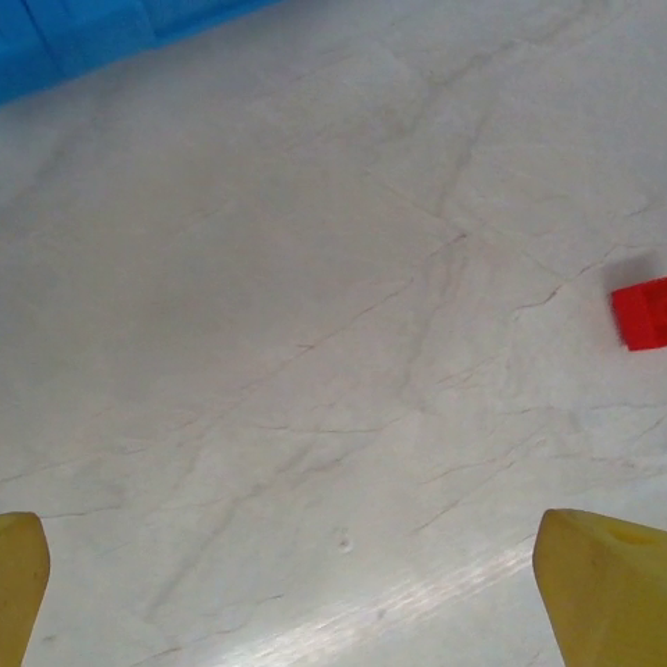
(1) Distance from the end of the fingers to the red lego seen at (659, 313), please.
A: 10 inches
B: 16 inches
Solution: A
